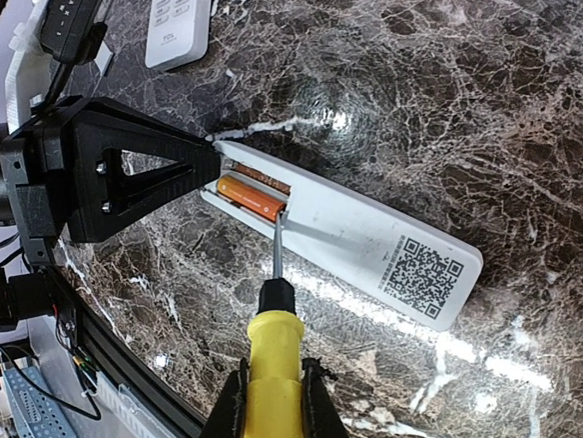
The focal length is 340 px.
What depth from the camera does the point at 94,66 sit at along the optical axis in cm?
30.1

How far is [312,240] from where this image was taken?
15.4 centimetres

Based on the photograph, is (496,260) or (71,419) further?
(71,419)

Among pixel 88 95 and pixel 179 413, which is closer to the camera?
pixel 179 413

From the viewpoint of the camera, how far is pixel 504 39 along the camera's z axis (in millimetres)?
117

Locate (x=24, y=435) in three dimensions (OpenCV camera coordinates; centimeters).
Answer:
(-65.7, 55.1, 55.0)

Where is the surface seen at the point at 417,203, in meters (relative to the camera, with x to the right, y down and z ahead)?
(0.057, -0.007, 0.148)

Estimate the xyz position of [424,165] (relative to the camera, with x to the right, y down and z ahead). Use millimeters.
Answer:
(60, -24, 144)

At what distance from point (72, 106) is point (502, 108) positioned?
206mm

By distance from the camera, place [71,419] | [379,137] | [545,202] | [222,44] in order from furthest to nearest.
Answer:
[71,419] → [222,44] → [379,137] → [545,202]

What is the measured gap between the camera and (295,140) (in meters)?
0.18

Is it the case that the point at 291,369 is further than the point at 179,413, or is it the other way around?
the point at 179,413

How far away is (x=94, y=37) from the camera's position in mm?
129

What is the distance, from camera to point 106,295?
30.9cm

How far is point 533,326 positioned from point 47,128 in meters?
0.23

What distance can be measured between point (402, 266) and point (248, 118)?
122 mm

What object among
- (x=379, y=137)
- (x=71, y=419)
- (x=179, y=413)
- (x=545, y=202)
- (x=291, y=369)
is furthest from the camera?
(x=71, y=419)

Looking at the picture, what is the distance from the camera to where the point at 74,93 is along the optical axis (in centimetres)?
33.0

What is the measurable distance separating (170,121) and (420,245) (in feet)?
0.63

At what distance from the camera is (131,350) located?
292 millimetres

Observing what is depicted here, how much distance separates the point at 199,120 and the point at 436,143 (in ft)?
0.49

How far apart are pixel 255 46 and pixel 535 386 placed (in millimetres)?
237

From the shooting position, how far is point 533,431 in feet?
0.39
